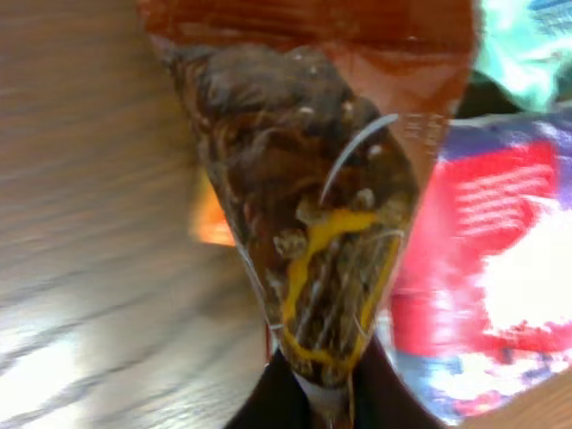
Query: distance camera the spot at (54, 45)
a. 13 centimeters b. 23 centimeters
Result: a. 13 centimeters
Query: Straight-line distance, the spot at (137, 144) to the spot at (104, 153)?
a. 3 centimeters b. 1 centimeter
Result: b. 1 centimeter
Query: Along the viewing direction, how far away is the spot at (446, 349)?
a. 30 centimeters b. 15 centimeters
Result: b. 15 centimeters
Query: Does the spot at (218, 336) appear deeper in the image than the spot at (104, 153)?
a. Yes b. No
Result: a. Yes
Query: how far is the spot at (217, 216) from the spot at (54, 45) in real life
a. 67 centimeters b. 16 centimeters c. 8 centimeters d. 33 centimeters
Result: c. 8 centimeters
